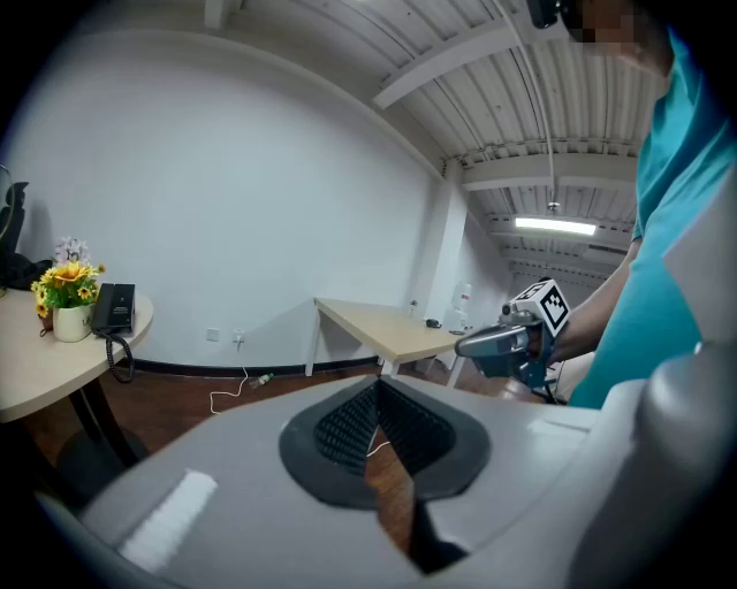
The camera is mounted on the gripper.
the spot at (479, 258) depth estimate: 305.8 centimeters.
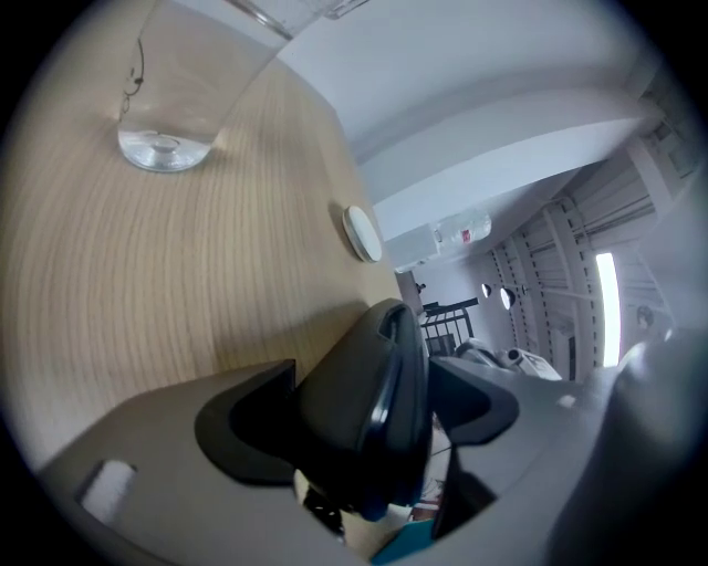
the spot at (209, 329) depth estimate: 6.8 centimeters.
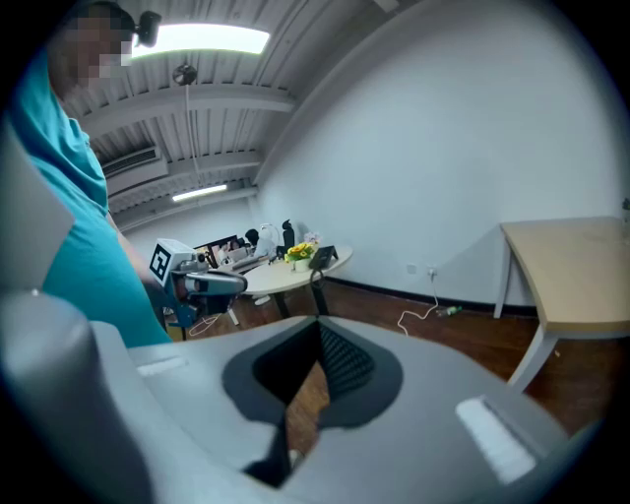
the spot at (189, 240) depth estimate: 310.8 centimeters.
